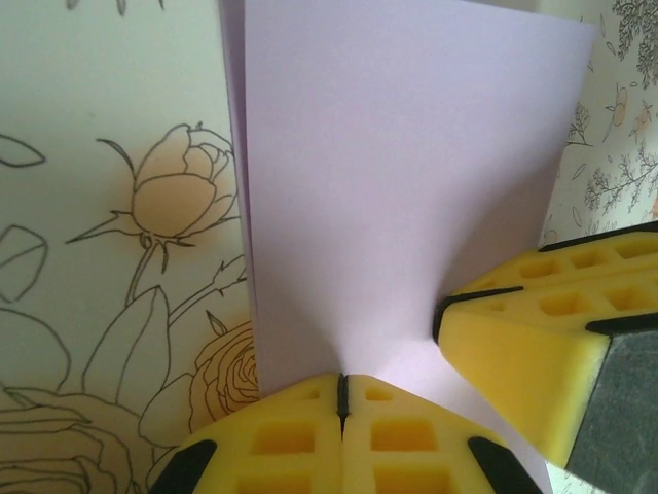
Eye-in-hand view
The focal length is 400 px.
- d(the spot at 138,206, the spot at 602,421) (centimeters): 9.8
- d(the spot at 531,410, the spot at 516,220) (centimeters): 6.1
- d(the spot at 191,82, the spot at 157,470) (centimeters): 6.6
